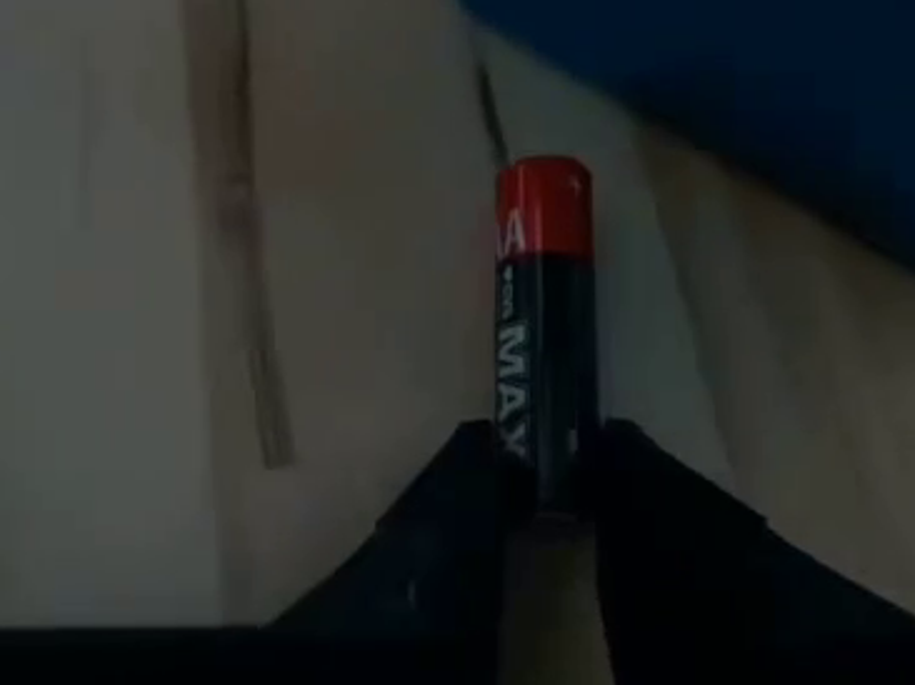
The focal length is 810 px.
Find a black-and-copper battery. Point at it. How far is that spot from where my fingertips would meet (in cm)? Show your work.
Where the fingertips would meet: at (542, 461), depth ~ 10.9 cm
Black-and-copper battery: at (546, 341), depth ~ 9.7 cm
Ahead = object depth - fingertip depth = 9.7 - 10.9 = -1.2 cm
Right of the fingertips ~ -0.1 cm
Down from the fingertips ~ -1.6 cm
Straight-line distance = sqrt(ahead**2 + right**2 + down**2) = sqrt((-1.2)**2 + (-0.1)**2 + (-1.6)**2) = 2.0 cm
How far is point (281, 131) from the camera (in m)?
0.11
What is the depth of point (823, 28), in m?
0.08
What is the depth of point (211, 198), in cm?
10.7
